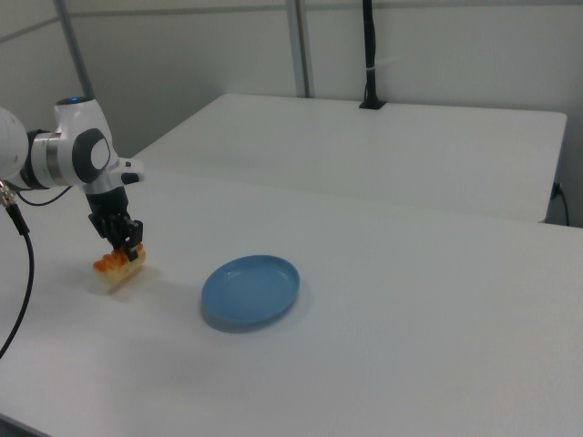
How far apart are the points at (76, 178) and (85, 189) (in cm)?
12.3
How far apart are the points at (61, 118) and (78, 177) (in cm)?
11.6
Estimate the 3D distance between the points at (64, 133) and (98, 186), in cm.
14.1
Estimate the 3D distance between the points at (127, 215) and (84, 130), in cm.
22.0
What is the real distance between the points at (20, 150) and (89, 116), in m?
0.272
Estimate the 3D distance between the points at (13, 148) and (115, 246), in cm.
49.3
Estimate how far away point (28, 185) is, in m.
0.976
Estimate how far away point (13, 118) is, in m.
0.750
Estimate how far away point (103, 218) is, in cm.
115.2
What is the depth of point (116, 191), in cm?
110.5
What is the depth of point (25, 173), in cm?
95.5
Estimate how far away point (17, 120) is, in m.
0.761
